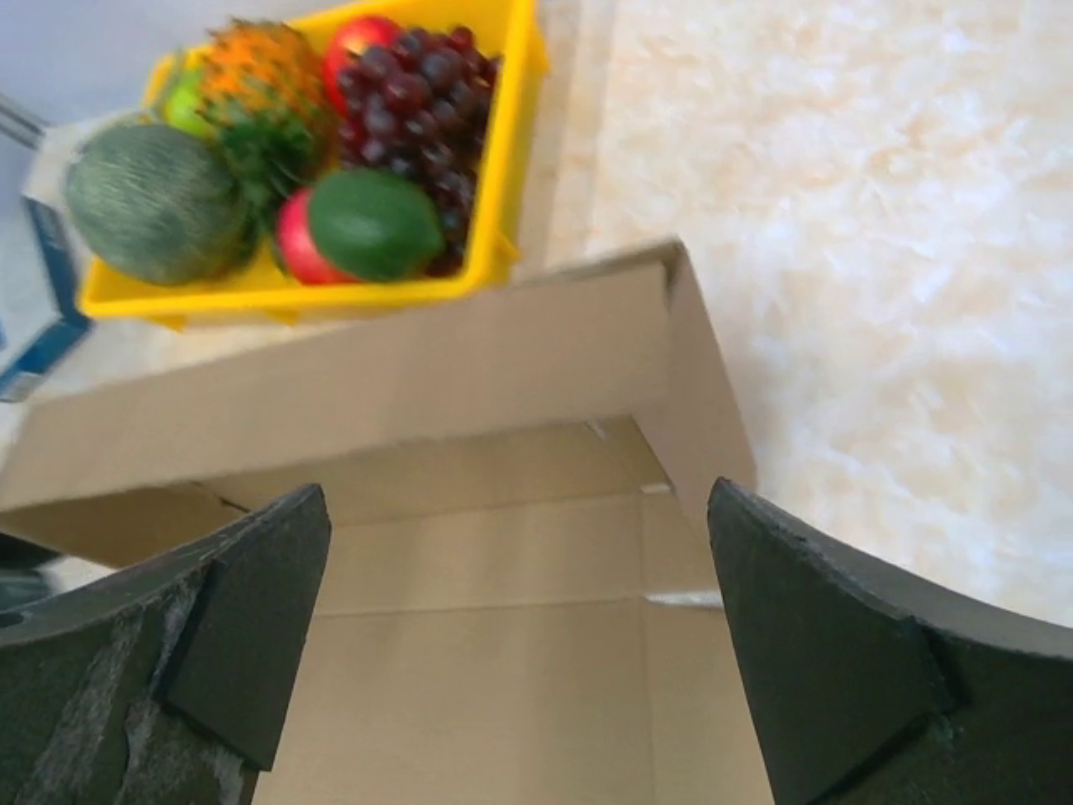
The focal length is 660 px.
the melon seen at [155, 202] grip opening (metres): 0.11
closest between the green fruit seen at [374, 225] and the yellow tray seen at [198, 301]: green fruit
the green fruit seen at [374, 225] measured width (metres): 0.07
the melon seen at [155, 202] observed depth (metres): 0.46
